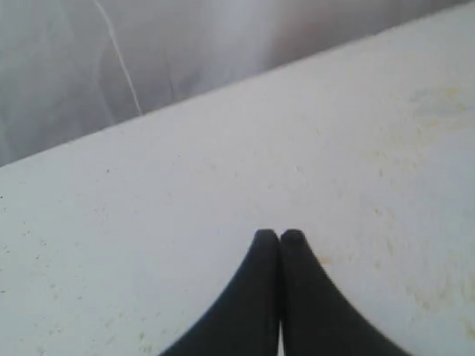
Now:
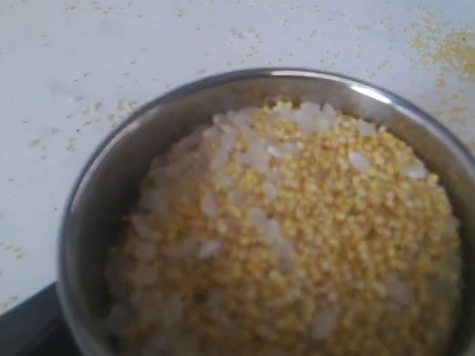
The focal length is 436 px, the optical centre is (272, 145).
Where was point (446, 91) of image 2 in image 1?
out of view
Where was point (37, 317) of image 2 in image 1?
on the gripper
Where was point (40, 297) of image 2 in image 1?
on the gripper
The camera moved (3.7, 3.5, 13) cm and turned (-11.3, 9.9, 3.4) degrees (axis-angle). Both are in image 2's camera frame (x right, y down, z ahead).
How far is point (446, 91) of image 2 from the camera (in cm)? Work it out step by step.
Match in image 1: out of view, so can't triangulate
Depth ≈ 19.6 cm
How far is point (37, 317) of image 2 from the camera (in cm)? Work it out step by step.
Match in image 1: it moves with the camera, so can't triangulate
Depth ≈ 7.7 cm
